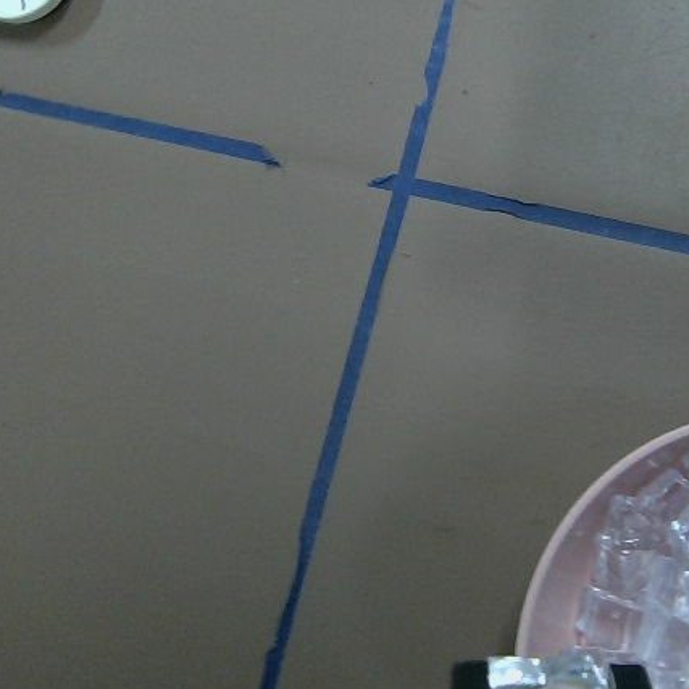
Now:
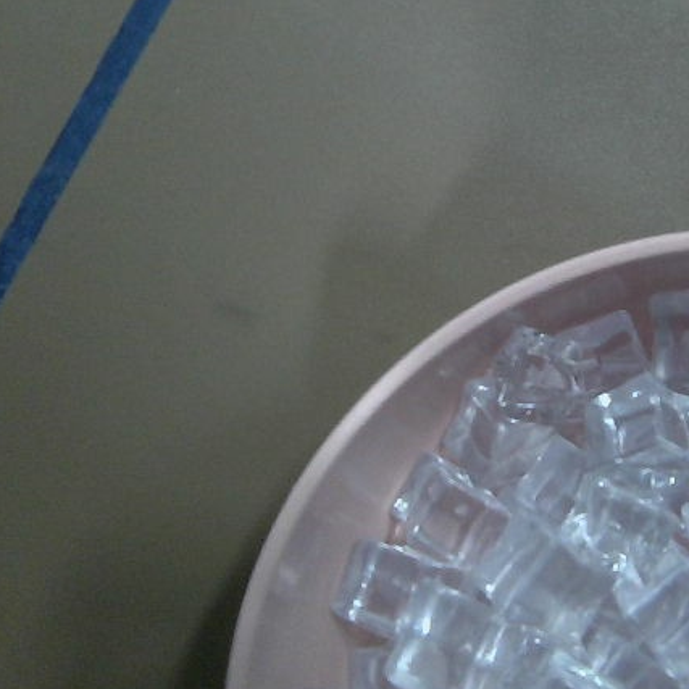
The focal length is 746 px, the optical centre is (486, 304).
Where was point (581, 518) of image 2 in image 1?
[682, 598]
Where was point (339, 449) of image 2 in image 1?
[538, 587]
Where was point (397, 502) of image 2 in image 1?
[578, 623]
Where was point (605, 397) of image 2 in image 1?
[676, 523]
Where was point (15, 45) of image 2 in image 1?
[286, 410]
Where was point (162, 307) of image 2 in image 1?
[402, 539]
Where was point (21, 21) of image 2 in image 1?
[287, 395]
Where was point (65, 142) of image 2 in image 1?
[325, 457]
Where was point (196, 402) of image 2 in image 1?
[436, 594]
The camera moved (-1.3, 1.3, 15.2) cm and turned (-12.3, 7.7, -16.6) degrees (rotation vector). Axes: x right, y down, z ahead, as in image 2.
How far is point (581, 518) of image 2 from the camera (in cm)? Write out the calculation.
In image 1: (682, 598)
Lens distortion: small
Without the rotation = (682, 598) rotated by (12.3, -7.7, 16.6) degrees = (508, 449)
Parallax in x = 508 - 581 = -73 px
Pixels from centre = 508 - 486 = 22 px
Depth = (focal length * move right - pixels from centre * move ahead) / parallax = (746 * (-1.3) - 22 * 15.2) / (-73) = (-969.8 - 334.4) / (-73) = -1304.2 / (-73) = 17.9 cm
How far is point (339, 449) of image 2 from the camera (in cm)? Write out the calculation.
In image 1: (538, 587)
Lens distortion: small
Without the rotation = (538, 587) rotated by (12.3, -7.7, 16.6) degrees = (382, 407)
Parallax in x = 382 - 339 = 43 px
Pixels from centre = 382 - 486 = -104 px
Depth = (focal length * move right - pixels from centre * move ahead) / parallax = (746 * (-1.3) - (-104) * 15.2) / 43 = (-969.8 - (-1580.8)) / 43 = 611 / 43 = 14.2 cm
